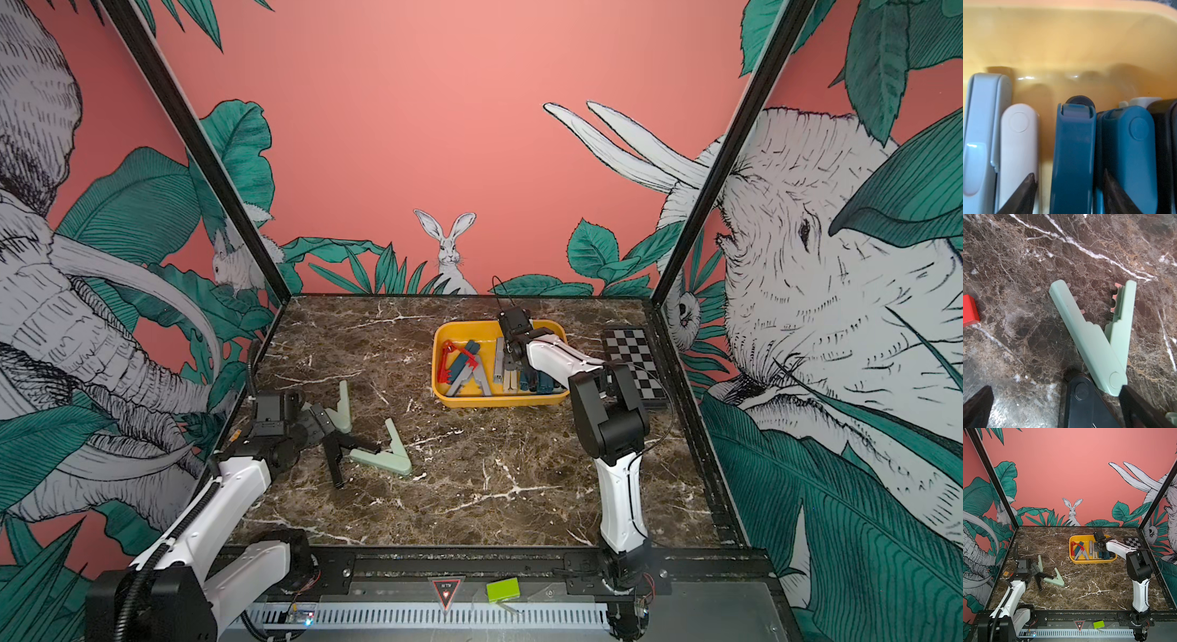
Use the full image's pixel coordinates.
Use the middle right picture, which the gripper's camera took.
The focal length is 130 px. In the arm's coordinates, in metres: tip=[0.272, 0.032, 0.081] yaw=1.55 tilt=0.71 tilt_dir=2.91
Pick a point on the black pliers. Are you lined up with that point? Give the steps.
Black pliers: pixel (1079, 407)
Where the gripper would land if lowered vertically: (1045, 374)
Error right in the picture ≈ 0.033 m
Error up in the picture ≈ -0.026 m
Picture right, in the arm's axes = (cos(yaw), sin(yaw)) = (cos(1.55), sin(1.55)) = (0.021, 1.000)
Picture up, in the arm's axes = (-sin(yaw), cos(yaw)) = (-1.000, 0.021)
Move = error right × picture right + error up × picture up = 0.033 × (0.021, 1.000) + (-0.026) × (-1.000, 0.021) = (0.027, 0.032) m
Goal = tip + move = (0.272, 0.032) + (0.027, 0.032) = (0.299, 0.064) m
Length of the move = √(0.027² + 0.032²) = 0.042 m
Lined up (within 0.02 m)? 0.042 ≥ 0.02, so no
